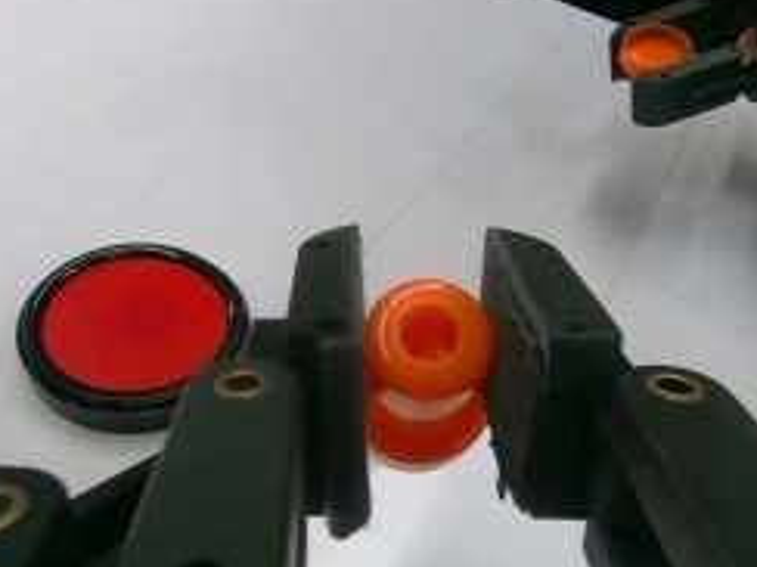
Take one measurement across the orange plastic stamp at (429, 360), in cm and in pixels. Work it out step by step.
Actual size ≈ 2.9 cm
Edge pixels: (429, 280), (429, 466)
Apparent size = 466 − 280 = 186 px
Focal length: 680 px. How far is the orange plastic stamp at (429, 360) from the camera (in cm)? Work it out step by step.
Depth = focal length × actual size ÷ apparent size = 680 × 2.9 ÷ 186 = 10.6 cm
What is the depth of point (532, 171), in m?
0.32
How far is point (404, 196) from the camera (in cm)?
29.2
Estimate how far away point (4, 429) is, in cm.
19.1
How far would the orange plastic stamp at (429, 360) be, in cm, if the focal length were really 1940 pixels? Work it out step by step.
Depth = focal length × actual size ÷ apparent size = 1940 × 2.9 ÷ 186 = 30.2 cm
